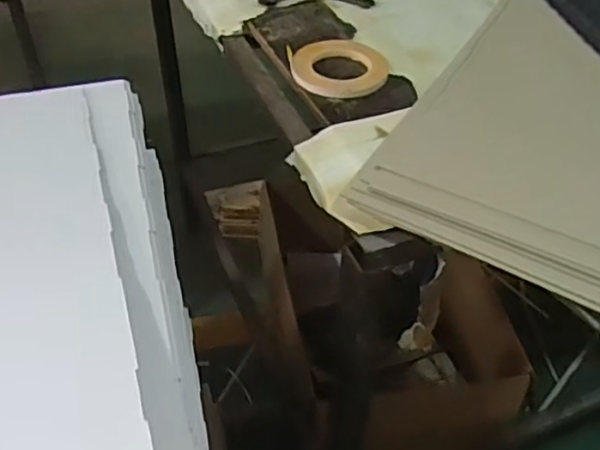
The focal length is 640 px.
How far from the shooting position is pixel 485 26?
90.5 cm

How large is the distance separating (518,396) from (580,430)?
0.886 ft

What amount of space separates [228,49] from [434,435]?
91.8 centimetres

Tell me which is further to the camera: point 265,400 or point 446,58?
point 265,400

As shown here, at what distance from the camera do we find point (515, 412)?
132.2 cm

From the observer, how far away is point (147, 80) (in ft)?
6.62

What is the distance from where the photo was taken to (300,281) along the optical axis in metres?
1.87

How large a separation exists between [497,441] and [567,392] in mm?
343

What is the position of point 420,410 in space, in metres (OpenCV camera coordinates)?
(0.259, 0.398, 1.371)

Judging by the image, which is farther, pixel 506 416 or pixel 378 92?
pixel 506 416

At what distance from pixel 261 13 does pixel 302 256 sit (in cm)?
102.2

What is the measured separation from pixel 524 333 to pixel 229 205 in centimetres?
97.5

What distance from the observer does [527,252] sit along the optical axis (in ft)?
1.97

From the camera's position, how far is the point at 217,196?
6.797 ft

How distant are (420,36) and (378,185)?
360 mm

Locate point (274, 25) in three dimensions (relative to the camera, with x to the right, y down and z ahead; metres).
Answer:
(-0.037, -0.285, 0.909)

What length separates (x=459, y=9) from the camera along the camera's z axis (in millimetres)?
959

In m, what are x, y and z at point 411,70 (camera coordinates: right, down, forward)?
(0.147, -0.203, 0.840)

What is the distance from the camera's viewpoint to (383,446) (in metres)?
1.34

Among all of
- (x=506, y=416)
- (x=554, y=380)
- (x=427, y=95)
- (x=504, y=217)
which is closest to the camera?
(x=504, y=217)

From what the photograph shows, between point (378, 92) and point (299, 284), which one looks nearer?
point (378, 92)

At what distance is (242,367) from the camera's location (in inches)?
64.36

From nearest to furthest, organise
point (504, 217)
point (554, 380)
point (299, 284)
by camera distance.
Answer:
point (504, 217), point (554, 380), point (299, 284)
